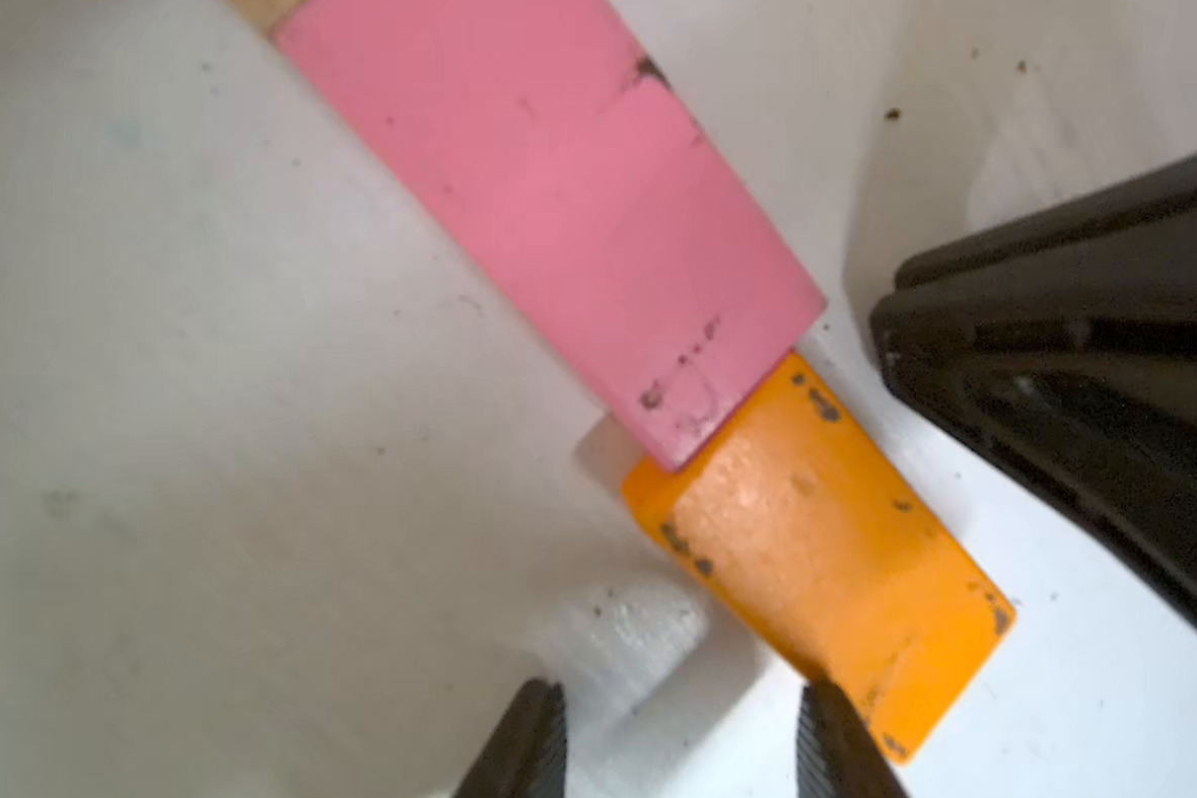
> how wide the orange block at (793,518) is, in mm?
Best guess: 28 millimetres.
